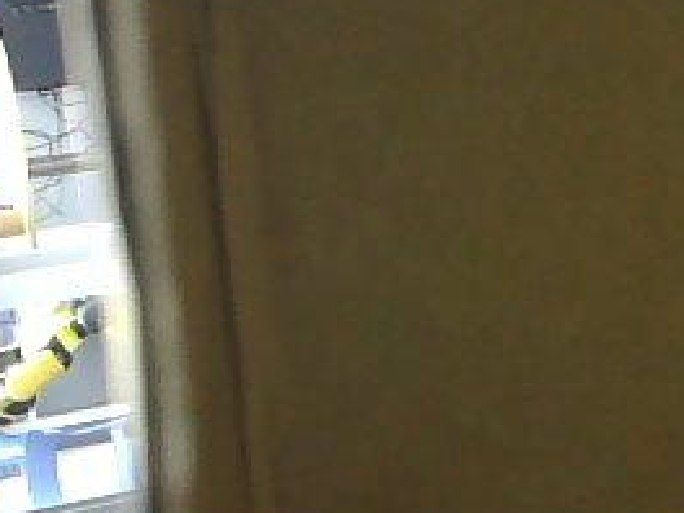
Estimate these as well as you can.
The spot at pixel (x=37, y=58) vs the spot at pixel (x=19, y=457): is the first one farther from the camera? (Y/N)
Y
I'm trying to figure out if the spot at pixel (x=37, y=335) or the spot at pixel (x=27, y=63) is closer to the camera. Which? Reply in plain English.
Weighing the spot at pixel (x=37, y=335) against the spot at pixel (x=27, y=63) for camera distance, the nearer is the spot at pixel (x=37, y=335).
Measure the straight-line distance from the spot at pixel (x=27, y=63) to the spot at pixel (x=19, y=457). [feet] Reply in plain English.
Measured in 3D, the distance from the spot at pixel (x=27, y=63) to the spot at pixel (x=19, y=457) is 5.5ft.
